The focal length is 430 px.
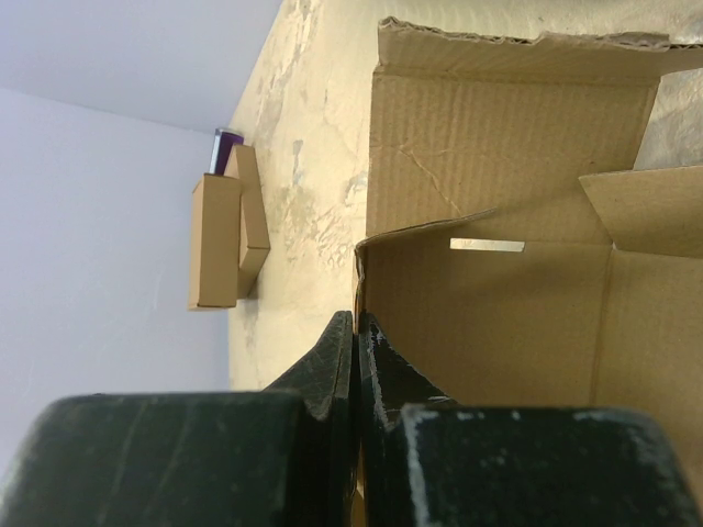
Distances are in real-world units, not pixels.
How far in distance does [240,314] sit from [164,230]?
0.234 meters

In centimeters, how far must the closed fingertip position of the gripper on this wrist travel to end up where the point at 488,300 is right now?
5.7

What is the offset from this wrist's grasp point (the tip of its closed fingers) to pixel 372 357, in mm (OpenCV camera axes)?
(4, 2, -50)

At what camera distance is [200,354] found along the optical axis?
75.3 cm

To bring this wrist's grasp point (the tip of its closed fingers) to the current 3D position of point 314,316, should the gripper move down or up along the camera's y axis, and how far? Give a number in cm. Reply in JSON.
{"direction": "down", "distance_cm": 2.9}

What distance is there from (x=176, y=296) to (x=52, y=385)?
0.222 m

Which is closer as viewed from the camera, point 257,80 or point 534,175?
point 534,175

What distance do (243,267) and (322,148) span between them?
0.222 metres

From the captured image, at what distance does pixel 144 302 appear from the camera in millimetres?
732

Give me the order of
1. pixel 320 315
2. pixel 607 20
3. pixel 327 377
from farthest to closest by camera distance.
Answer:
pixel 320 315 > pixel 607 20 > pixel 327 377

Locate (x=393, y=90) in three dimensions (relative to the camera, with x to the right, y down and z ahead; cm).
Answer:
(1.2, -6.4, 15.3)

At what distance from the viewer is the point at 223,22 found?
2.053 ft

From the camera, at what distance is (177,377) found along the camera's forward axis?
28.53 inches

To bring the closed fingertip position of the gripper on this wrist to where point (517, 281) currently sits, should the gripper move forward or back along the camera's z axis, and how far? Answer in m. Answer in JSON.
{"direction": "forward", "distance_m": 0.022}

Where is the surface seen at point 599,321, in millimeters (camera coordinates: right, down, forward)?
(97, 21, 174)

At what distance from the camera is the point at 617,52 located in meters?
0.136

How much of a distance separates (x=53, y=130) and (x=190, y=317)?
1.309 feet

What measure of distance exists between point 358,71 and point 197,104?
0.520 m

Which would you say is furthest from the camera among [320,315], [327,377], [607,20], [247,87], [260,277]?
[247,87]

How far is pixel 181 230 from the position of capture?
0.798 m

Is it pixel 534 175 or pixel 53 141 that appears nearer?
pixel 534 175

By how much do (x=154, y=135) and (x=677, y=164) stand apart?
0.865m

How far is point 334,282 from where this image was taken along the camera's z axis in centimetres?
40.6

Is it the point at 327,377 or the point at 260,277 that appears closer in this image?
the point at 327,377

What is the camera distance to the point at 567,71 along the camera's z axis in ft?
0.475

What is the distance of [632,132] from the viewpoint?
0.156m

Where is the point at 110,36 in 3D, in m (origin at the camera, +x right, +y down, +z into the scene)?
(-0.370, -0.346, 0.633)
